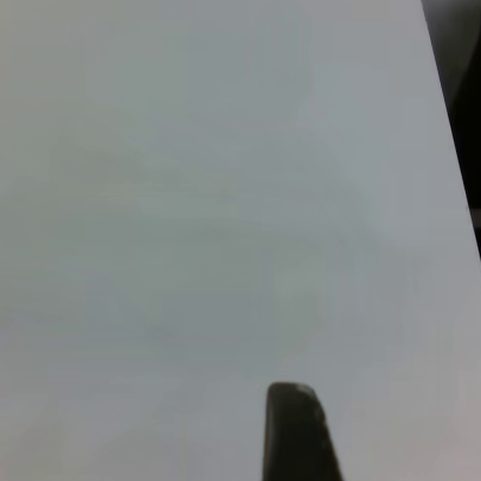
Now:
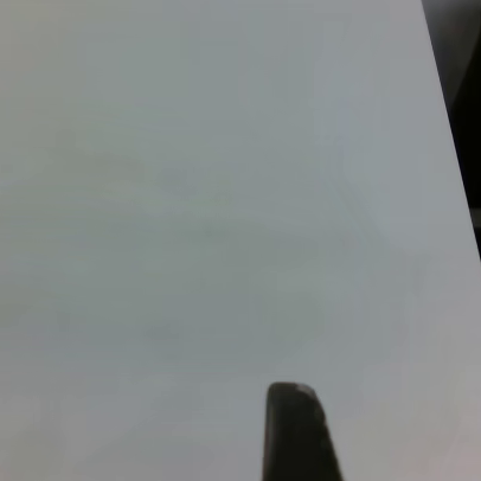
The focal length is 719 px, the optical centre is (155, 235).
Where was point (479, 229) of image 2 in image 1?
[479, 229]
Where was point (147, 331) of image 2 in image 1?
[146, 331]
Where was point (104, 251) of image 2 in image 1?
[104, 251]
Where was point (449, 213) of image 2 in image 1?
[449, 213]
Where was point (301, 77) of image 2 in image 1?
[301, 77]
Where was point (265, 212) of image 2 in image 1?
[265, 212]
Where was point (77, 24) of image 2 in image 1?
[77, 24]
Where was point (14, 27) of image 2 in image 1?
[14, 28]
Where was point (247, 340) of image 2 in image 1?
[246, 340]
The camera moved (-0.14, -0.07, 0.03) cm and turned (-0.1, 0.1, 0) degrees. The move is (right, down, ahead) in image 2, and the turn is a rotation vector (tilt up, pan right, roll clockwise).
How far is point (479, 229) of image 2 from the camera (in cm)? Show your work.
Match in image 1: (479, 229)
Lens distortion: small
Corrected for the turn = (479, 229) rotated by (0.1, -0.1, 0) degrees = (477, 228)
Parallax in x = 477 − 479 = -2 px, too small to triangulate
Depth ≈ 97.0 cm
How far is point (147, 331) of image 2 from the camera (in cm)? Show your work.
Match in image 1: (146, 331)
Lens distortion: small
Corrected for the turn = (146, 331) rotated by (0.1, -0.1, 0) degrees = (145, 330)
Parallax in x = 145 − 147 = -2 px, too small to triangulate
Depth ≈ 50.9 cm
